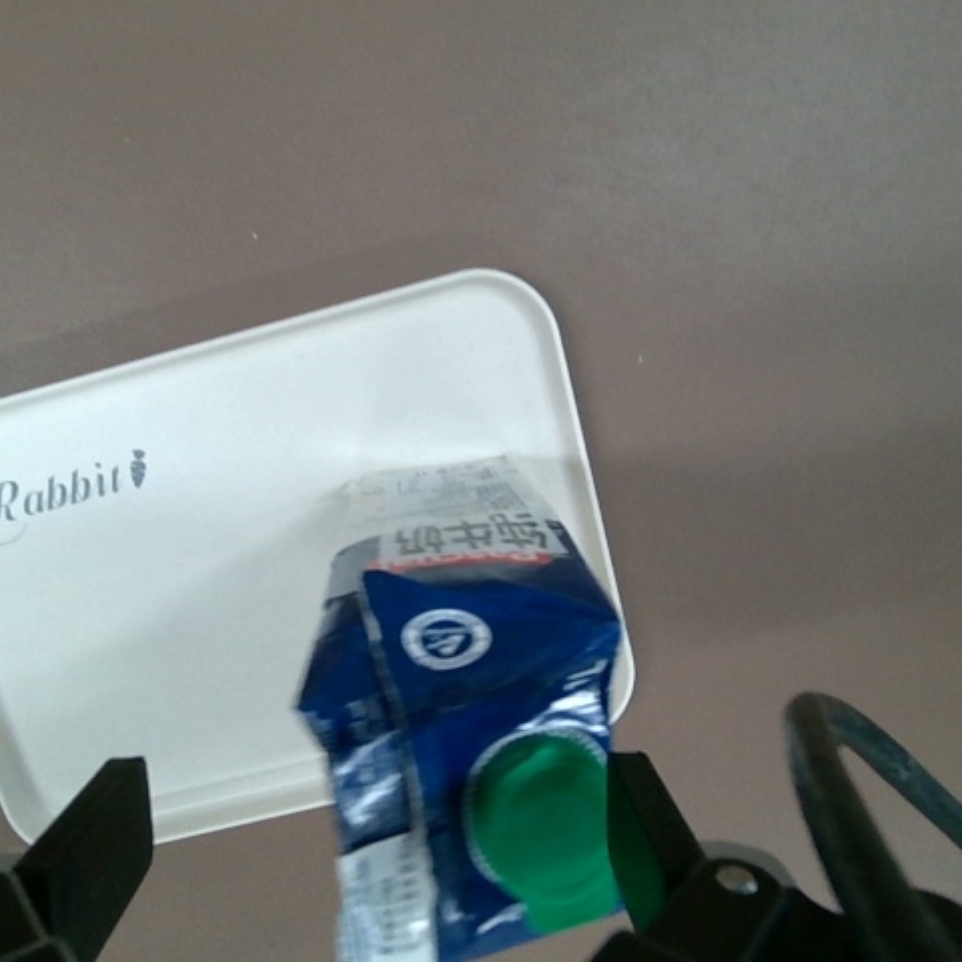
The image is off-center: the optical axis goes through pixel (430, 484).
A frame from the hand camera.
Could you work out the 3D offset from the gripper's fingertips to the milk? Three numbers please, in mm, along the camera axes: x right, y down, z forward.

(16, -8, -7)

